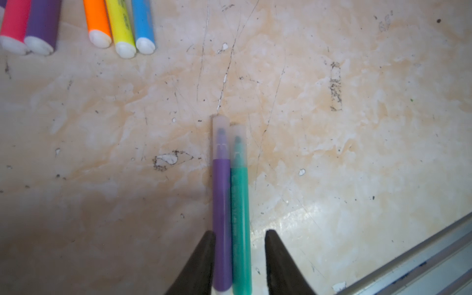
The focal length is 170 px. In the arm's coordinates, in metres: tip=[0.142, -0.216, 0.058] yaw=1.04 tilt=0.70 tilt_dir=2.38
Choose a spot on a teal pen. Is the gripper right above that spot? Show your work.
Teal pen: pixel (240, 189)
Going straight down, the gripper lands at: (229, 224)
Gap right in the picture ≈ 0.009 m
Gap up in the picture ≈ 0.025 m
Picture right, in the arm's axes = (cos(yaw), sin(yaw)) = (cos(1.04), sin(1.04)) = (0.506, 0.862)
Picture up, in the arm's axes = (-sin(yaw), cos(yaw)) = (-0.862, 0.506)
Move = gap right × picture right + gap up × picture up = 0.009 × (0.506, 0.862) + 0.025 × (-0.862, 0.506) = (-0.017, 0.020) m
New position = tip + move = (0.142, -0.216) + (-0.017, 0.020) = (0.125, -0.196) m
Distance to move = √((-0.017)² + 0.020²) = 0.026 m
Lined up (within 0.02 m)? 0.026 ≥ 0.02, so no
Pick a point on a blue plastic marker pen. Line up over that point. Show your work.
Blue plastic marker pen: pixel (143, 26)
Going straight down, the gripper lands at: (229, 224)
Gap right in the picture ≈ -0.077 m
Gap up in the picture ≈ 0.155 m
Picture right, in the arm's axes = (cos(yaw), sin(yaw)) = (cos(1.04), sin(1.04)) = (0.506, 0.862)
Picture up, in the arm's axes = (-sin(yaw), cos(yaw)) = (-0.862, 0.506)
Move = gap right × picture right + gap up × picture up = -0.077 × (0.506, 0.862) + 0.155 × (-0.862, 0.506) = (-0.173, 0.012) m
New position = tip + move = (0.142, -0.216) + (-0.173, 0.012) = (-0.031, -0.204) m
Distance to move = √((-0.173)² + 0.012²) = 0.173 m
Lined up to begin with (within 0.02 m)? 0.173 ≥ 0.02, so no
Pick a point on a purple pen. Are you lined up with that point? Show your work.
Purple pen: pixel (222, 166)
Going straight down, the gripper lands at: (229, 224)
Gap right in the picture ≈ -0.006 m
Gap up in the picture ≈ 0.043 m
Picture right, in the arm's axes = (cos(yaw), sin(yaw)) = (cos(1.04), sin(1.04)) = (0.506, 0.862)
Picture up, in the arm's axes = (-sin(yaw), cos(yaw)) = (-0.862, 0.506)
Move = gap right × picture right + gap up × picture up = -0.006 × (0.506, 0.862) + 0.043 × (-0.862, 0.506) = (-0.040, 0.017) m
New position = tip + move = (0.142, -0.216) + (-0.040, 0.017) = (0.102, -0.199) m
Distance to move = √((-0.040)² + 0.017²) = 0.043 m
Lined up (within 0.02 m)? 0.043 ≥ 0.02, so no
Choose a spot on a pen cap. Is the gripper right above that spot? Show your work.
Pen cap: pixel (220, 120)
Going straight down, the gripper lands at: (229, 224)
Gap right in the picture ≈ -0.008 m
Gap up in the picture ≈ 0.082 m
Picture right, in the arm's axes = (cos(yaw), sin(yaw)) = (cos(1.04), sin(1.04)) = (0.506, 0.862)
Picture up, in the arm's axes = (-sin(yaw), cos(yaw)) = (-0.862, 0.506)
Move = gap right × picture right + gap up × picture up = -0.008 × (0.506, 0.862) + 0.082 × (-0.862, 0.506) = (-0.075, 0.035) m
New position = tip + move = (0.142, -0.216) + (-0.075, 0.035) = (0.067, -0.181) m
Distance to move = √((-0.075)² + 0.035²) = 0.083 m
Lined up (within 0.02 m)? 0.083 ≥ 0.02, so no
